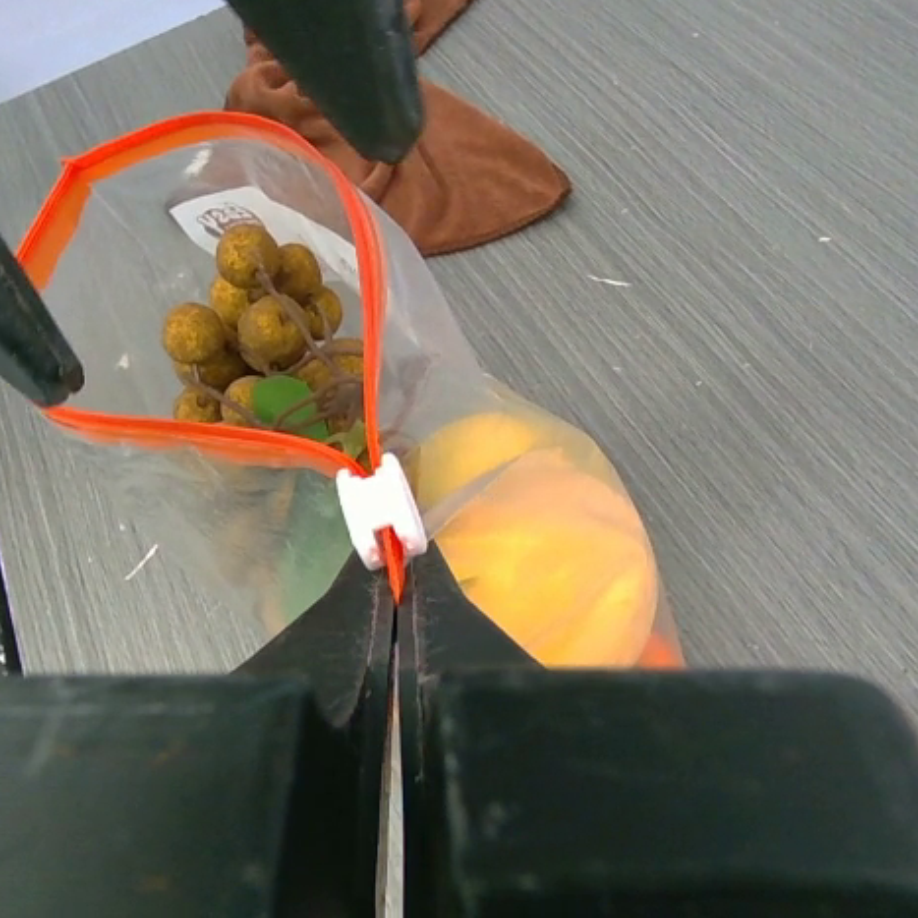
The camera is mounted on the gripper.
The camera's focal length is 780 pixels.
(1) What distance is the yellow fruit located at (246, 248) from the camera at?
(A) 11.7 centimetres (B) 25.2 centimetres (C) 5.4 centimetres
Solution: B
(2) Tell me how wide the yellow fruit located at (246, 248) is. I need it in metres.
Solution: 0.020 metres
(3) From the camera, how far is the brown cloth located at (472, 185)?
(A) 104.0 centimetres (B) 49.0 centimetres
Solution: B
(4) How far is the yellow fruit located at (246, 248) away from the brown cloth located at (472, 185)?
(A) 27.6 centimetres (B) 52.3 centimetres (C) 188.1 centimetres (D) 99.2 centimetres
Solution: A
